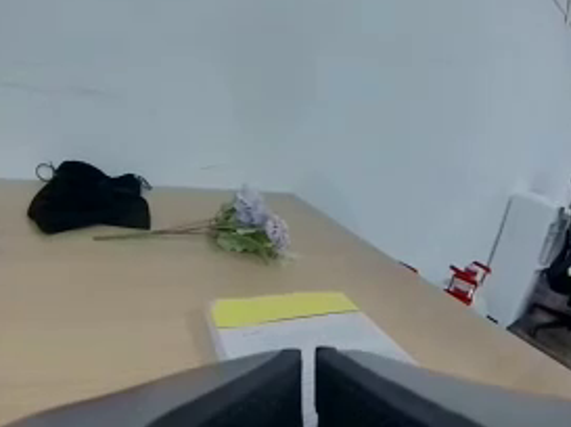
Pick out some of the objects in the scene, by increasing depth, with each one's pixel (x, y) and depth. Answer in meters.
1. black drawstring pouch: [76, 193]; 0.514 m
2. red metal object: [465, 283]; 1.141 m

